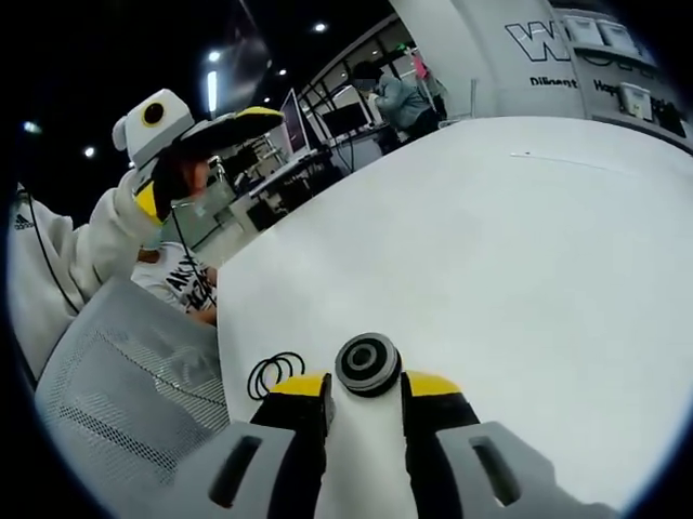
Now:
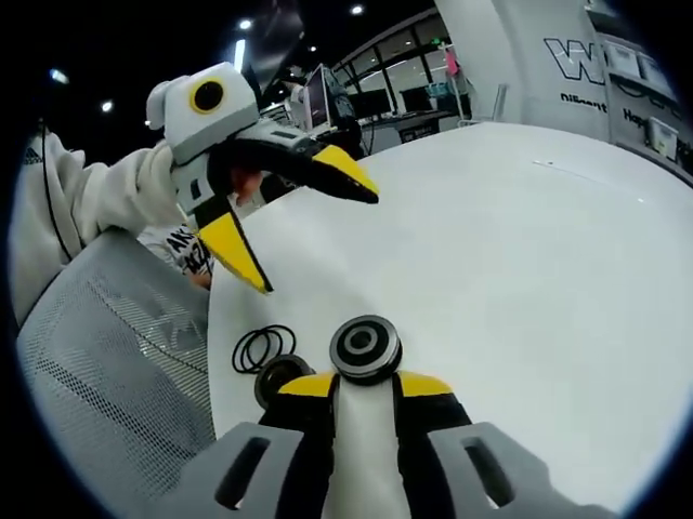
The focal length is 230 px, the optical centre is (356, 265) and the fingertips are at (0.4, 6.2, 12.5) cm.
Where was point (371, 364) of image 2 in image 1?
[373, 378]
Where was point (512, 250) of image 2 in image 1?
[498, 248]
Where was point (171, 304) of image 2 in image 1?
[179, 342]
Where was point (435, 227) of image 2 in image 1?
[421, 235]
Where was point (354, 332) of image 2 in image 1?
[355, 350]
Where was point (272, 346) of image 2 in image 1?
[283, 372]
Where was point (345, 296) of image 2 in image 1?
[344, 316]
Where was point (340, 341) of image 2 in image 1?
[344, 359]
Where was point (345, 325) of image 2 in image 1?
[347, 344]
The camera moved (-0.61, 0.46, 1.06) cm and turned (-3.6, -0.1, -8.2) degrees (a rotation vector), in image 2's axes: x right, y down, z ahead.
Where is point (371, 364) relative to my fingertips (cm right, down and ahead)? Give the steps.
Match in image 1: (373, 378)
Lens distortion: small
Without the rotation = (373, 378) rotated by (3.6, 0.1, 8.2) degrees = (358, 362)
Shift in x = 358 − 371 = -13 px
Pixels from centre = 358 − 356 = 2 px
Depth = (focal length × move right − pixels from centre × move ahead) / shift = (230 × (-0.61) − 2 × 1.06) / (-13) = (-140.3 − 2.12) / (-13) = -142.42 / (-13) = 11.0 cm
Right of the camera ≈ 0.7 cm
Down from the camera ≈ 5.1 cm
Offset = (right, down, depth) − fingertips = (0.7, 5.1, 11.0) − (0.4, 6.2, 12.5) = (0.3, -1.1, -1.5) cm
Between the fingers? maybe
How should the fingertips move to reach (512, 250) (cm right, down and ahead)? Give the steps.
Match in image 1: (498, 248)
Lens distortion: too large to triangulate
Depth by eye ≈ 16.6 cm
Right of the camera ≈ 13.5 cm
Down from the camera ≈ -1.3 cm
Offset = (right, down, depth) − fingertips = (13.5, -1.3, 16.6) − (0.4, 6.2, 12.5) = (13.1, -7.5, 4.1) cm
Between the fingers? no
